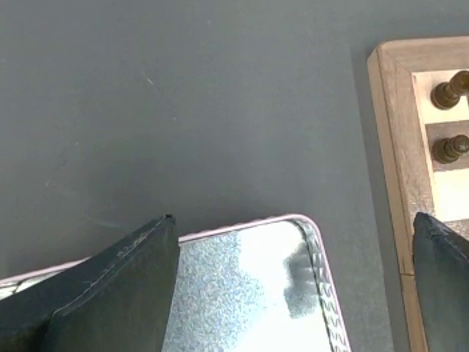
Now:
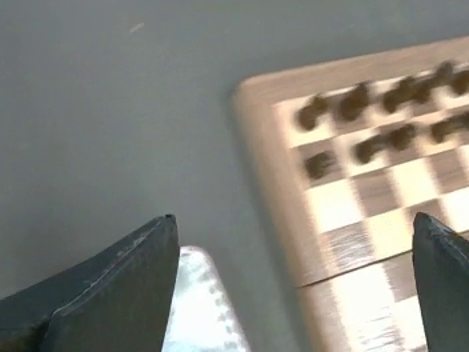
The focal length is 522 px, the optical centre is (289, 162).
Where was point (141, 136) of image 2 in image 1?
[266, 87]
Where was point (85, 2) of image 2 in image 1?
out of view
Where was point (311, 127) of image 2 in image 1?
[448, 105]
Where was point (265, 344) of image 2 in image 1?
[360, 325]
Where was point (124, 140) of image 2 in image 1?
[248, 89]
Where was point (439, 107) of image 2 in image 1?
out of view
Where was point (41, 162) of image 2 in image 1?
[165, 99]
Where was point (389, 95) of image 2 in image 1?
out of view
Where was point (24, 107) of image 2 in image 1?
[155, 41]
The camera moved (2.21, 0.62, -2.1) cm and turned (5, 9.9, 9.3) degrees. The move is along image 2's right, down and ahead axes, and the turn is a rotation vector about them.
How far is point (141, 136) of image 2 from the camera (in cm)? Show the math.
Match in image 1: (266, 87)
Lens distortion: small
Without the rotation = (266, 87) rotated by (-5, -9.9, -9.3) degrees = (167, 144)
Shift in x = 167 - 141 = 26 px
Pixels from centre = 167 - 289 = -122 px
Depth = (focal length × move right - pixels from centre × move ahead) / shift = (522 × 2.21 - (-122) × (-2.1)) / 26 = (1153.62 - 256.2) / 26 = 897.42 / 26 = 34.5 cm
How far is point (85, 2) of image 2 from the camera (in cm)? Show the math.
Match in image 1: out of view, so can't triangulate
Depth by eye ≈ 36.7 cm
